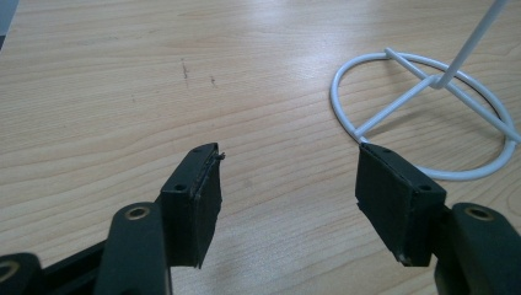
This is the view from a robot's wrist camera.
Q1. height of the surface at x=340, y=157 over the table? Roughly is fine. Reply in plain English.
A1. It's 0 inches up.

